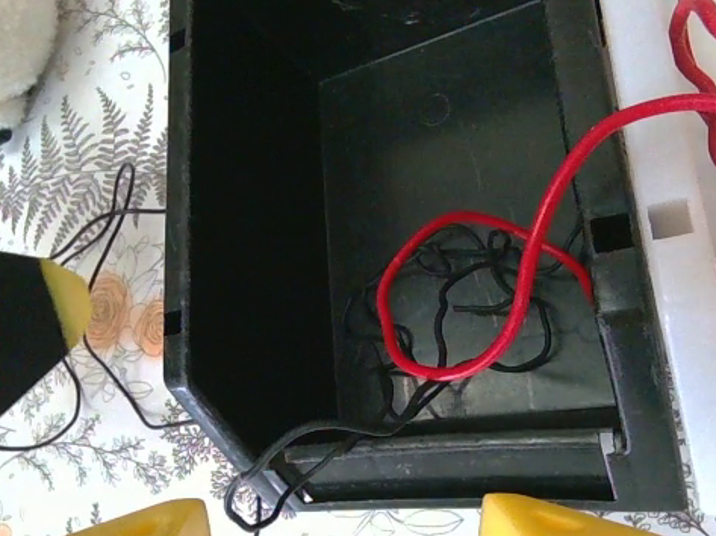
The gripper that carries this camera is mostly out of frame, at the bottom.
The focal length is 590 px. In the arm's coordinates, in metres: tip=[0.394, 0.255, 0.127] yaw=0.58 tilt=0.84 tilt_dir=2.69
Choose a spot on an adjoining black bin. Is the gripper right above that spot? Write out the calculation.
Adjoining black bin: pixel (371, 87)
Where the gripper would land: (513, 485)
Offset right in the picture ≈ -0.040 m
Offset up in the picture ≈ 0.153 m
Picture right, in the arm's axes = (cos(yaw), sin(yaw)) = (cos(0.58), sin(0.58)) = (0.836, 0.548)
Picture up, in the arm's axes = (-sin(yaw), cos(yaw)) = (-0.548, 0.836)
Move = offset right × picture right + offset up × picture up = -0.040 × (0.836, 0.548) + 0.153 × (-0.548, 0.836) = (-0.117, 0.106) m
New position = tip + move = (0.394, 0.255) + (-0.117, 0.106) = (0.277, 0.361) m
Length of the move = √((-0.117)² + 0.106²) = 0.158 m
Lined up (within 0.02 m)? 0.158 ≥ 0.02, so no
